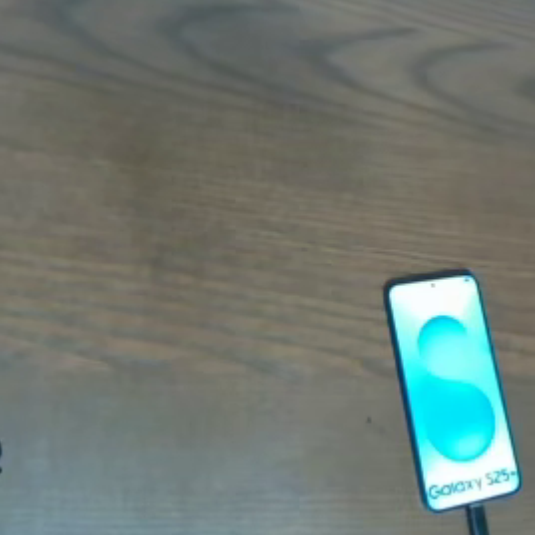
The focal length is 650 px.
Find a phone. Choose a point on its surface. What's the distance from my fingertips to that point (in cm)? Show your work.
Where the fingertips would meet: at (298, 437), depth ≈ 9.5 cm
Phone: at (444, 346), depth ≈ 47.1 cm
Ahead = object depth - fingertip depth = 47.1 - 9.5 = 37.6 cm
Right of the fingertips ≈ 10.2 cm
Down from the fingertips ≈ 6.7 cm
Straight-line distance = sqrt(ahead^2 + right^2 + down^2) = sqrt(37.6^2 + 10.2^2 + 6.7^2) = 39.5 cm
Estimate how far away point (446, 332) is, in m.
0.47
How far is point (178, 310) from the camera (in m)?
0.43
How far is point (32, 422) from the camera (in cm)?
39.2
